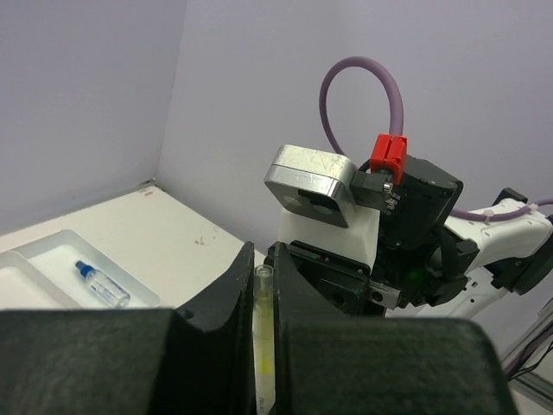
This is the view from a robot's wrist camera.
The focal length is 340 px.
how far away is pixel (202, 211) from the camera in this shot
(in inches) The depth is 39.6 in.
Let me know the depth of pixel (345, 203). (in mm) I'd estimate 161 mm.
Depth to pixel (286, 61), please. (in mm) Close to 764 mm.
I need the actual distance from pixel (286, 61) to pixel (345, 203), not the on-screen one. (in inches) I get 27.1 in.
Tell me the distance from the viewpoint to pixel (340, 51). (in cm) Looks like 70.7 cm.
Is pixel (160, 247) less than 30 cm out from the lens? no
